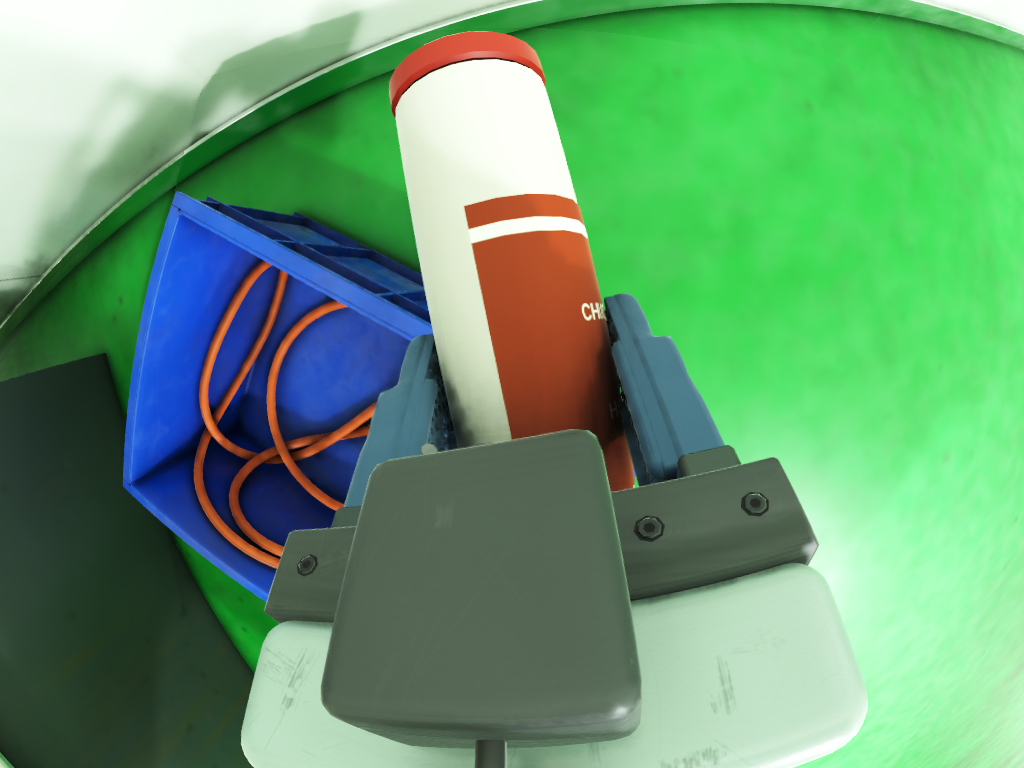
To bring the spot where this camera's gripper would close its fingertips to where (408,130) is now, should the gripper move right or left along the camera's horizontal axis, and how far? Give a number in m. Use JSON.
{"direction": "left", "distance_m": 0.038}

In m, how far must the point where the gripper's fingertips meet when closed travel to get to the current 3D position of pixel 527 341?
0.041

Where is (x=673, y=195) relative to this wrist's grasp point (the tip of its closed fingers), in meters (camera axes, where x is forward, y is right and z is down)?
(0.303, 0.177, -0.200)

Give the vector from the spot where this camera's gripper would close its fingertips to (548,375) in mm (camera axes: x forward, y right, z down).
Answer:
(-40, 4, 11)

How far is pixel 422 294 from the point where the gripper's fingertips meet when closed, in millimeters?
286

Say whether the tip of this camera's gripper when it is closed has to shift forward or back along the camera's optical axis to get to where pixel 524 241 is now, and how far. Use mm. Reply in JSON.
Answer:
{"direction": "back", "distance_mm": 41}

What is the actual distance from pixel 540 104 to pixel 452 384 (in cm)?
9.2

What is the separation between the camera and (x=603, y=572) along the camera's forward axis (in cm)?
4.0

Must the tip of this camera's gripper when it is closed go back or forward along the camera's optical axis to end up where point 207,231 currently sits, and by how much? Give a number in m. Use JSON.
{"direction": "forward", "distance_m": 0.190}

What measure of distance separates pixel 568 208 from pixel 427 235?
4.2cm

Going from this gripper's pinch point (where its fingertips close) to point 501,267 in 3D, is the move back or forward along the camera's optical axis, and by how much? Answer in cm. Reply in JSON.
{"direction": "back", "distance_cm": 4.2}

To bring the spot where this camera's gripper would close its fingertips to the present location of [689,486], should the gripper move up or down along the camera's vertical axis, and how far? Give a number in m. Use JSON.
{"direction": "down", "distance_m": 0.030}

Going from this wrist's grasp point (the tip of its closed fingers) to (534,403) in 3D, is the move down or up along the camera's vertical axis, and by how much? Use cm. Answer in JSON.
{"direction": "down", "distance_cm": 1.8}

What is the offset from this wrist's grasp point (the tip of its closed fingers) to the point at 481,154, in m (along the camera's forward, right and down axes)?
(-0.043, -0.014, -0.051)

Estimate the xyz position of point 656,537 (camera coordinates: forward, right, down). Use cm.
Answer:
(6.4, 2.2, 2.3)

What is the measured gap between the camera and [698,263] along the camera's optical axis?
0.475m

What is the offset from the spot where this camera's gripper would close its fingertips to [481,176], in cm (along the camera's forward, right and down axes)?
(-4.3, -1.4, -4.4)

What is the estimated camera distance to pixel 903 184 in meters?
0.409

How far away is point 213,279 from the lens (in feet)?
1.291

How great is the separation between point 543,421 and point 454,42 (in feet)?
0.388
